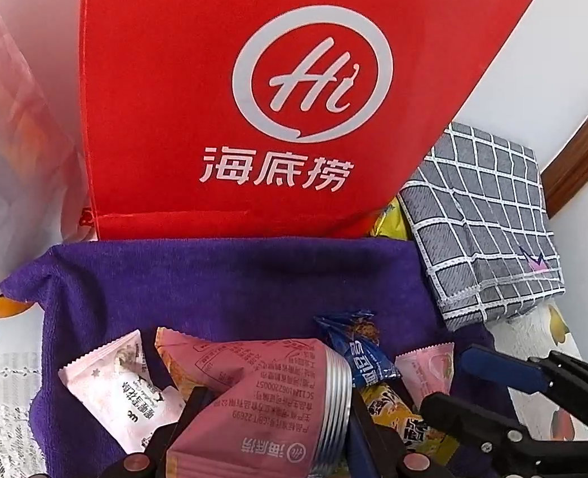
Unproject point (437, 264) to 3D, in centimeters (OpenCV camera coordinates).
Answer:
(12.2, 1.8, 27.6)

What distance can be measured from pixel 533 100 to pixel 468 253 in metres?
0.298

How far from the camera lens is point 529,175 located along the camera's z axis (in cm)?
44.2

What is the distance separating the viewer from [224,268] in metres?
0.238

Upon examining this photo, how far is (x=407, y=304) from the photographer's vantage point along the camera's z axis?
0.953 ft

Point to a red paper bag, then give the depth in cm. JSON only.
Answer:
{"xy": [276, 75], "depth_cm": 15.9}

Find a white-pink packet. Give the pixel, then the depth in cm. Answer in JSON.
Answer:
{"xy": [124, 390], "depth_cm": 15.1}

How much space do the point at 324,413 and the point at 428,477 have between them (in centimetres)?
3.6

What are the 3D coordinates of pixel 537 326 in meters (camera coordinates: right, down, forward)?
(0.336, 0.099, 0.379)

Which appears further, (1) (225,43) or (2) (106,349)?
(2) (106,349)

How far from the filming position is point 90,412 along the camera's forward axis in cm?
14.6

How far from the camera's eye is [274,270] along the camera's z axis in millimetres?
255

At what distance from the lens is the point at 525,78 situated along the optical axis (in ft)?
1.134

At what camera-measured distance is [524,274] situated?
1.107 ft

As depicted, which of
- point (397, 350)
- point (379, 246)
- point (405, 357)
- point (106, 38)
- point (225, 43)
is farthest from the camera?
point (379, 246)

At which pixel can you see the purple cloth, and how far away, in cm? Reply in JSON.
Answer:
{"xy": [225, 289], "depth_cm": 23.9}

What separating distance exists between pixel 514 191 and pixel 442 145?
0.515ft

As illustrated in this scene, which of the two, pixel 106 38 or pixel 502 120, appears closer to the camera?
pixel 106 38

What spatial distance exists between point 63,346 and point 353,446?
16.4 cm

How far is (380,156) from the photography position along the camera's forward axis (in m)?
0.227

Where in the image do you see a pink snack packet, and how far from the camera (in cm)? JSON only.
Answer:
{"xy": [259, 419], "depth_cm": 8.2}
